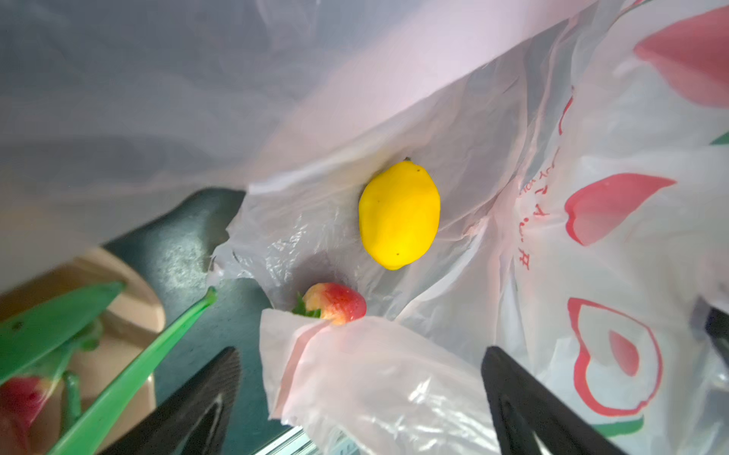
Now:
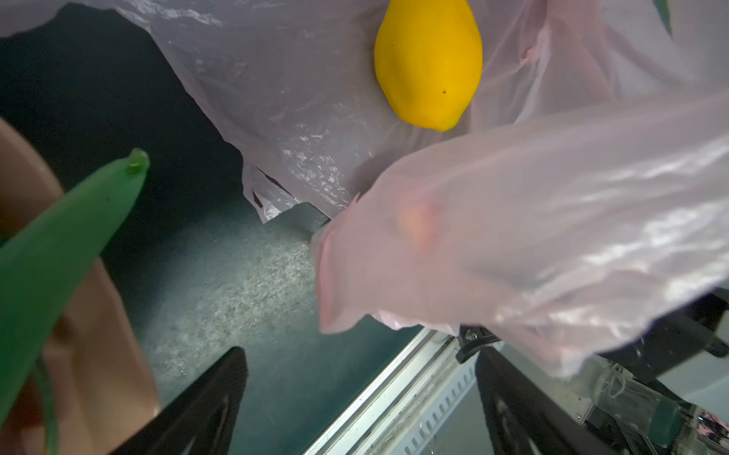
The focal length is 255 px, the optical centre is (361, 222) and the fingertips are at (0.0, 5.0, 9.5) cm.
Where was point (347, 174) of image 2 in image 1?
[299, 261]
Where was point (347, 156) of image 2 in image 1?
[311, 252]
